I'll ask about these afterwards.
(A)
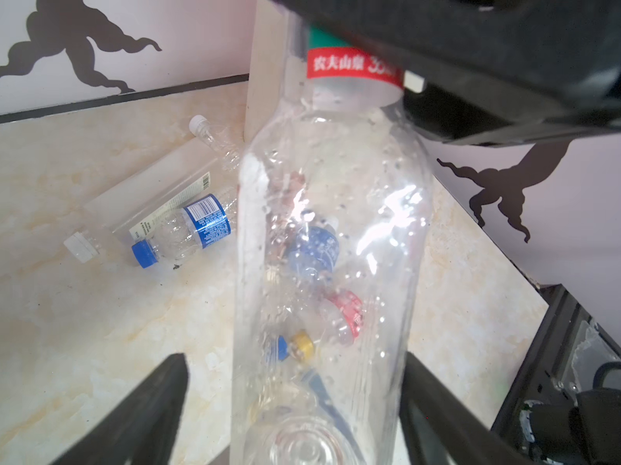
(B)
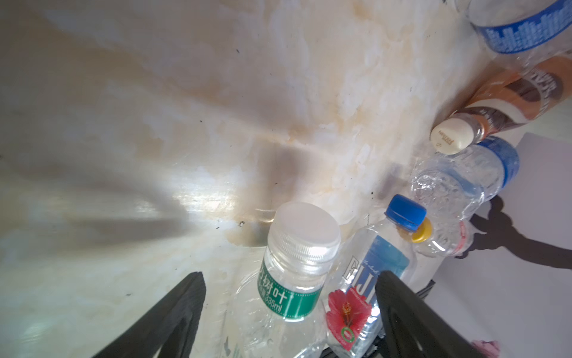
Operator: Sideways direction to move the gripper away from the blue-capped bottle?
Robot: Left
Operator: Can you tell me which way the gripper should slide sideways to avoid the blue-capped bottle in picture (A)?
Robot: Right
